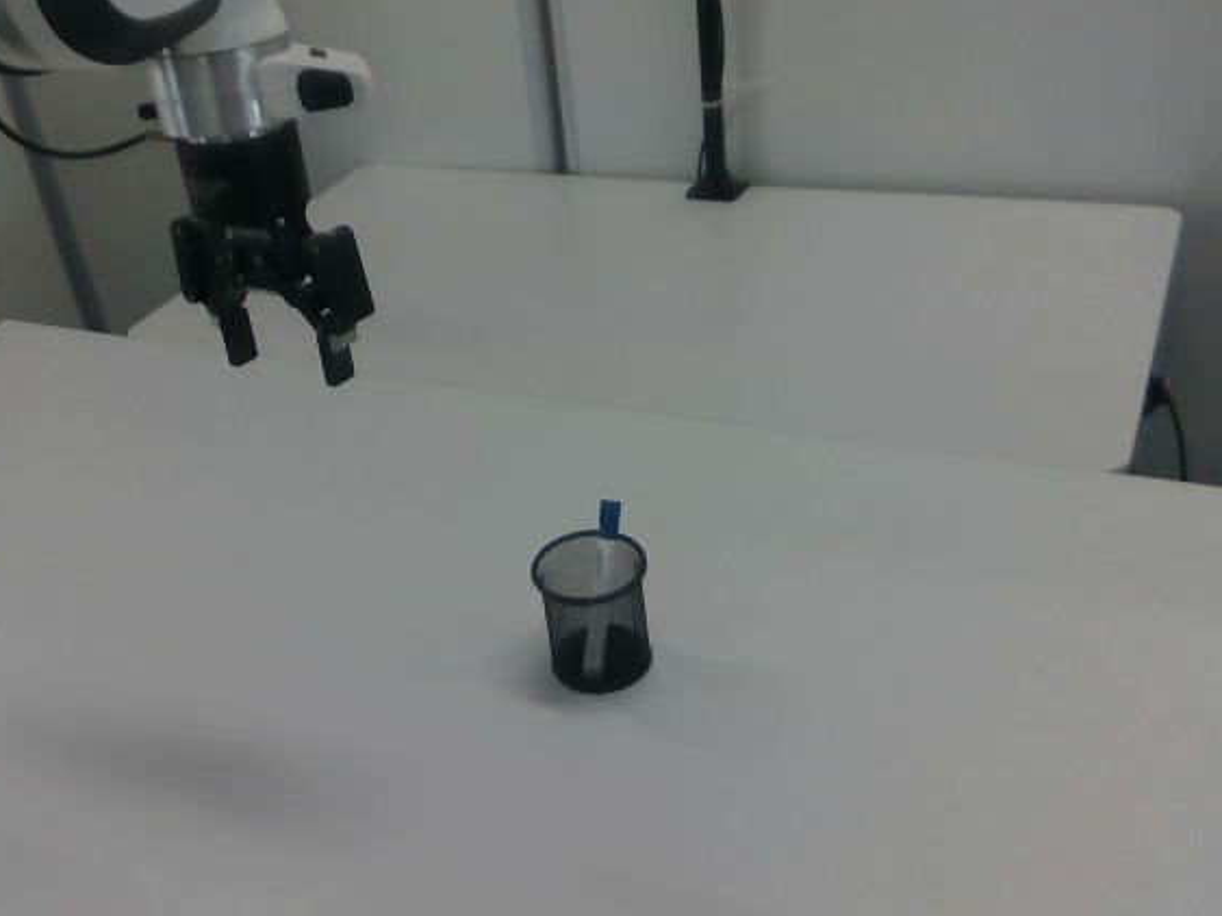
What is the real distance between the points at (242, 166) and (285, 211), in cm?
3.9
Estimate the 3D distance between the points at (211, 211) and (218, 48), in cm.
10.0
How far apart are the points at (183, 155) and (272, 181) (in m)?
0.06
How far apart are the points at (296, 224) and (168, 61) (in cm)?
12.1
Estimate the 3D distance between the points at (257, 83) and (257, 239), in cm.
10.4
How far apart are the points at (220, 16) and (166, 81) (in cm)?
5.2
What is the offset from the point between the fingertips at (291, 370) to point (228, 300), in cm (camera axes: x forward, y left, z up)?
0.3, 4.3, 4.7
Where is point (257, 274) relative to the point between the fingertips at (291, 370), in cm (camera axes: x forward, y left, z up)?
-4.2, 1.5, 5.9
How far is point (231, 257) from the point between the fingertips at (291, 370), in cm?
8.9
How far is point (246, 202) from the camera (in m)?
0.80
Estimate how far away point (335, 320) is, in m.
0.82
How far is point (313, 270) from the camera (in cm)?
85.1
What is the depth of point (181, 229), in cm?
87.1
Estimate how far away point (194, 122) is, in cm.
77.2
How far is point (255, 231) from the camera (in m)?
0.83
